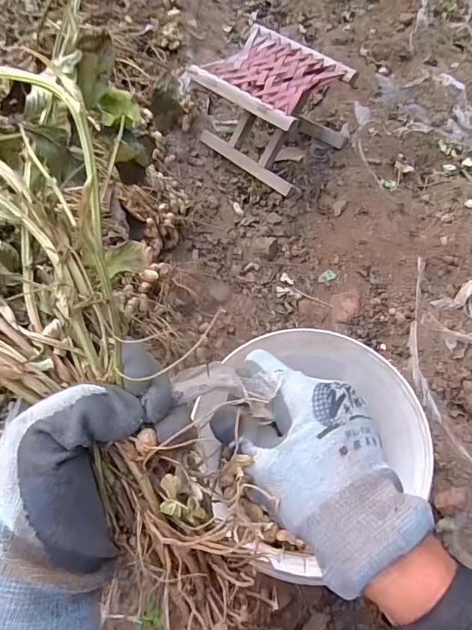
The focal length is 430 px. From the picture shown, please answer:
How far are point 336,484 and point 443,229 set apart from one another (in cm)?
82.9

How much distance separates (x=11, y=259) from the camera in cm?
21.0

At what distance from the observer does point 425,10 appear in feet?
4.187

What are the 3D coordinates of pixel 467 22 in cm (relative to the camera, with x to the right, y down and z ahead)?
(70.0, -88.1, 128.6)

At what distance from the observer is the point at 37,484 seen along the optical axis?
0.177m

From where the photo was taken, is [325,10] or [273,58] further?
[325,10]

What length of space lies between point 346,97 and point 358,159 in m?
0.218

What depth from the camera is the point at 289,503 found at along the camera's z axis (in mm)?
209

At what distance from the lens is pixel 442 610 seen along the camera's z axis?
0.594ft

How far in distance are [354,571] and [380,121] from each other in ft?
3.497

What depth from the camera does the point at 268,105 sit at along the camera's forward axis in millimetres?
813

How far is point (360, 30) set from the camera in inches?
49.31

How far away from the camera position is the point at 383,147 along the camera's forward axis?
39.42 inches

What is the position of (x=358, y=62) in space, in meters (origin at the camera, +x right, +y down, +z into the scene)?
(0.331, -0.680, 1.150)

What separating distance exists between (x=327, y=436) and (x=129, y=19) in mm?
1346

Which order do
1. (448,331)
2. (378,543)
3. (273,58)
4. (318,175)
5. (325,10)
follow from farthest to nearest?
(325,10)
(318,175)
(273,58)
(448,331)
(378,543)

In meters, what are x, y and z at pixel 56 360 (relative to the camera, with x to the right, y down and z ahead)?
(-0.085, 0.021, 0.202)

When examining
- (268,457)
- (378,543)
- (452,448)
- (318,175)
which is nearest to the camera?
(378,543)

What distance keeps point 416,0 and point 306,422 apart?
1.549 metres

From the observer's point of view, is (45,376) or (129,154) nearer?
(45,376)

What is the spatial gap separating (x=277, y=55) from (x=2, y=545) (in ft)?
3.177

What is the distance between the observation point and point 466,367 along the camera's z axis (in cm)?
72.4

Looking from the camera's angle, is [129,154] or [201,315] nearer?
[129,154]
